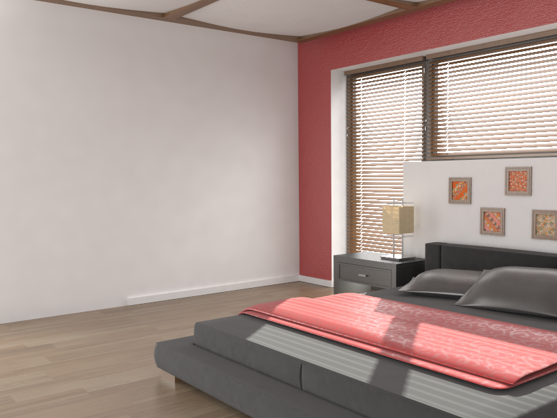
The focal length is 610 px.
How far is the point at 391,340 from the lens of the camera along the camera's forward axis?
2710 mm

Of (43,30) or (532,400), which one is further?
(43,30)

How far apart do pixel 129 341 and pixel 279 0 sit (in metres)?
2.60

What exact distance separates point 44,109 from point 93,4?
894mm

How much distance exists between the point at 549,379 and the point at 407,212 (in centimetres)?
257

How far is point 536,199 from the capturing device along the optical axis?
13.6ft

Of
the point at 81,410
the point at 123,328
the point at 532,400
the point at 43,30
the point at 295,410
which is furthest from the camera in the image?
the point at 43,30

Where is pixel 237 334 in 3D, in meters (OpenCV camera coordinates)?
(-0.20, 0.62, 3.04)

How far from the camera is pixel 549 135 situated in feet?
14.3

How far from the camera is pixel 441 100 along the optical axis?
508 cm

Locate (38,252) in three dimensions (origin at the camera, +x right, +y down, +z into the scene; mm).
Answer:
(-1868, 337, 4798)

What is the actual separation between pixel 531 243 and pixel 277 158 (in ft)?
8.99

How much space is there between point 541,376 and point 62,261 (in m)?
3.76

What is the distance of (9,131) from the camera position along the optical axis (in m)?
4.64

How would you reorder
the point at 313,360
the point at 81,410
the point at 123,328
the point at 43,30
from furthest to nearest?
the point at 43,30
the point at 123,328
the point at 81,410
the point at 313,360

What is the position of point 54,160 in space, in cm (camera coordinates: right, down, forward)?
(-176, -38, 485)

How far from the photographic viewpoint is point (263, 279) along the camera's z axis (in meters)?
6.11

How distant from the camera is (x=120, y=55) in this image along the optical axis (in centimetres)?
515

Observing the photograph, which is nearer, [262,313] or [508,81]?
[262,313]

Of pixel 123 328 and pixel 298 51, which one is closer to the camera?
pixel 123 328

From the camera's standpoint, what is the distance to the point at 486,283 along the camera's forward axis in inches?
141

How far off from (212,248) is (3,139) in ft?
6.64

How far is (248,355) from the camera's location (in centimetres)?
291
